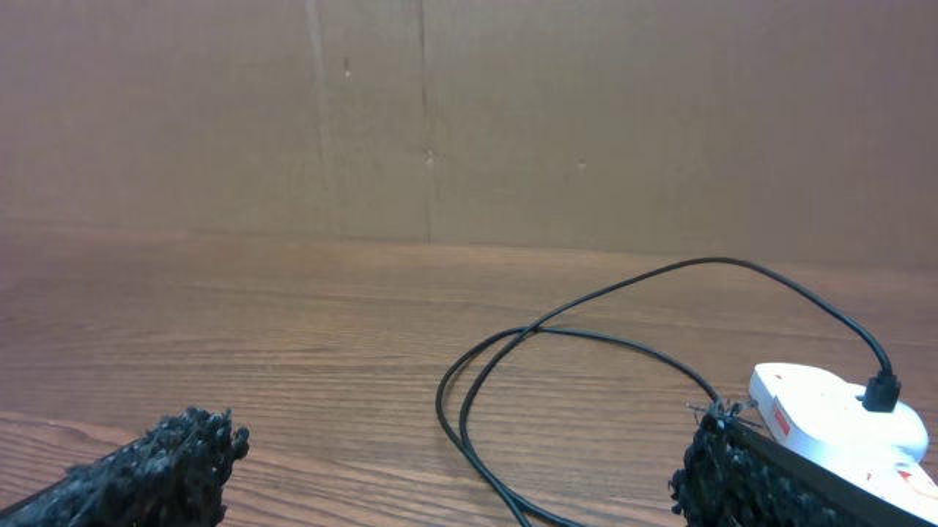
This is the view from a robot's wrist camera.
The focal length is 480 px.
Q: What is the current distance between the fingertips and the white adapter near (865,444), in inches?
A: About 11.0 in straight-line.
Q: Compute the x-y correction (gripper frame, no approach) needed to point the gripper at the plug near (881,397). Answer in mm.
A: It's 233 mm to the right and 108 mm down in the gripper's frame.
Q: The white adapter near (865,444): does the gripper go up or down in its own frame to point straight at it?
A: The gripper should go down.
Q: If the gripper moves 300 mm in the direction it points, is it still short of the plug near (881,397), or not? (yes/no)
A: No.
